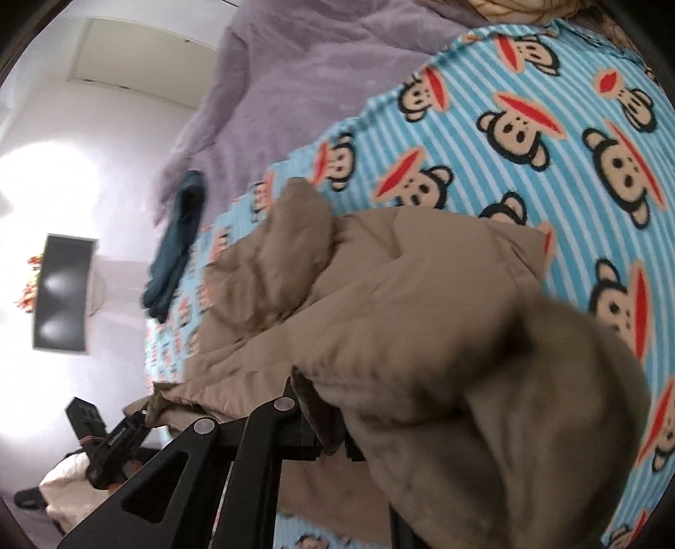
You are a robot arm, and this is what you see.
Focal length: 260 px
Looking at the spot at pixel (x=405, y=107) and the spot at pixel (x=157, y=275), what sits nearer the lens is the spot at pixel (x=405, y=107).
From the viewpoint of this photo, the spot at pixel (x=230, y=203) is 47.0 centimeters away.
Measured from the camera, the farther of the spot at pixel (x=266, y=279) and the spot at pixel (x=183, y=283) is the spot at pixel (x=183, y=283).
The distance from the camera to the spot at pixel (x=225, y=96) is 56.2 centimeters.
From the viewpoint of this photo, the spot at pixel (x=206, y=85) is 178.0 centimeters away.
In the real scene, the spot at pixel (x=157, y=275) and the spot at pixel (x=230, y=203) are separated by 42.5 centimeters, point to point.
